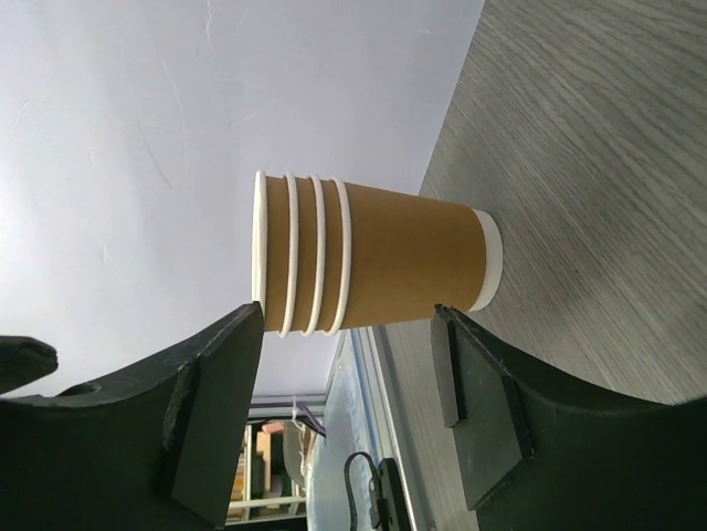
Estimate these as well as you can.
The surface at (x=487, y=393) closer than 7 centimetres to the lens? No
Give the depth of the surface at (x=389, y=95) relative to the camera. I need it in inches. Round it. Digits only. 15
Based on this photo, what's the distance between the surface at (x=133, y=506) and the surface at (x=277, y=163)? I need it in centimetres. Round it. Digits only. 36
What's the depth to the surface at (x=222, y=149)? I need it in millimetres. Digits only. 388
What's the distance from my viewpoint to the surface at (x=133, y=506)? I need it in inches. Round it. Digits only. 3
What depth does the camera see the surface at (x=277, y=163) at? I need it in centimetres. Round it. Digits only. 41
